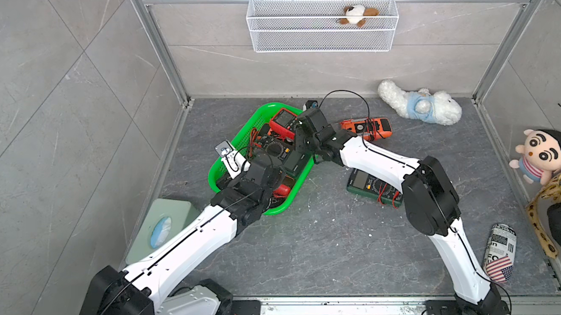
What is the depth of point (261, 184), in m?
0.626
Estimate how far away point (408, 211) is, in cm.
59.6
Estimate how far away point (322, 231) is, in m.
0.890
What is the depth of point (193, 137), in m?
1.107
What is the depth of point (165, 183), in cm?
100.0
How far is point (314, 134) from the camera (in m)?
0.759
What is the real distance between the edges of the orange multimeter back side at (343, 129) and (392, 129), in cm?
17.4
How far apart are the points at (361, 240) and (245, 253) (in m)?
0.325
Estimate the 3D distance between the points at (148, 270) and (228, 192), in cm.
19.1
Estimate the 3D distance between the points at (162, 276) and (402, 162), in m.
0.447
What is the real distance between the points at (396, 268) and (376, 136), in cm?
41.7
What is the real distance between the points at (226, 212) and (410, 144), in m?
0.729
